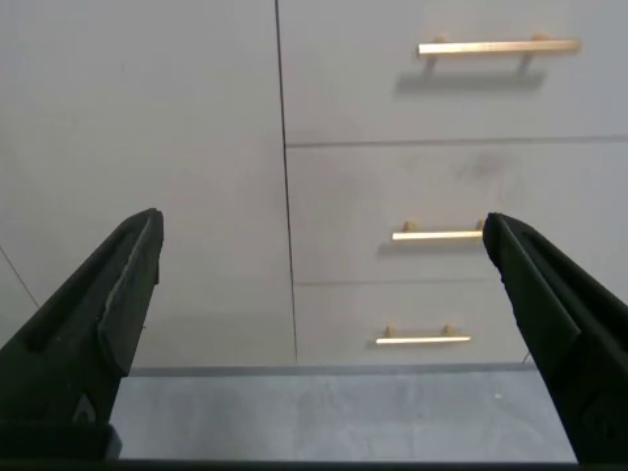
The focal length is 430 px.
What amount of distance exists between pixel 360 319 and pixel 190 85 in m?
0.432

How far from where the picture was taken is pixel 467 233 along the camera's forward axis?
540mm

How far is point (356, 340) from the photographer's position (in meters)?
0.713

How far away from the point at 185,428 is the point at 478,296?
0.542 meters

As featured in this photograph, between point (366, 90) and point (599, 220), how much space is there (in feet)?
1.140

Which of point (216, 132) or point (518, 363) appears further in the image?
point (518, 363)

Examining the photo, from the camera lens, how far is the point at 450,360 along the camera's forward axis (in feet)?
2.448

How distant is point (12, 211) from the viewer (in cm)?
52.7

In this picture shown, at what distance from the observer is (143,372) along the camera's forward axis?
31.58 inches

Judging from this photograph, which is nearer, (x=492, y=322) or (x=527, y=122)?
(x=527, y=122)

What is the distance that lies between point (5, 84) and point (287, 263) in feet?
1.274

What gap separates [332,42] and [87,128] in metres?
0.278

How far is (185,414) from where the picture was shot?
0.757 metres

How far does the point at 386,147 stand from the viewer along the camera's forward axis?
0.485 metres

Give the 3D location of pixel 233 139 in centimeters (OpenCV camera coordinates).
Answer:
(-9.0, -10.7, 47.0)

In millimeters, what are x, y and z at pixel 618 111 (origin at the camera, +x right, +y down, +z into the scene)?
(316, -129, 453)

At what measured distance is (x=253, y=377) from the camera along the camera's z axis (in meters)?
0.801

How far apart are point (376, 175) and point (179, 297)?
0.360 meters

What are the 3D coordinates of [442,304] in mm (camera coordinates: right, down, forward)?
(194, 104, 654)

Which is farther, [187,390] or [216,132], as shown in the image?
[187,390]

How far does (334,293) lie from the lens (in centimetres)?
64.0
